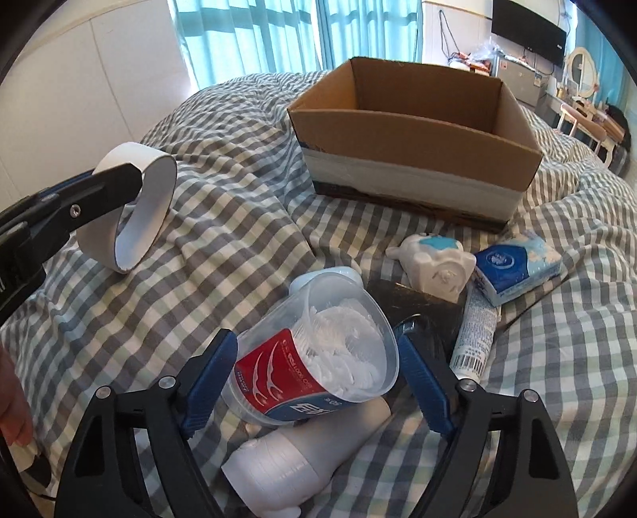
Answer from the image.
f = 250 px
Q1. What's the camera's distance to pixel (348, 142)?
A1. 18.5 cm

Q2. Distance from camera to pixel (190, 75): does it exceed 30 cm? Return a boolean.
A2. True

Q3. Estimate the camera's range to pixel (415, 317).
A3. 14.2 cm

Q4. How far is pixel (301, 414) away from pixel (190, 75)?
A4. 109.3 cm

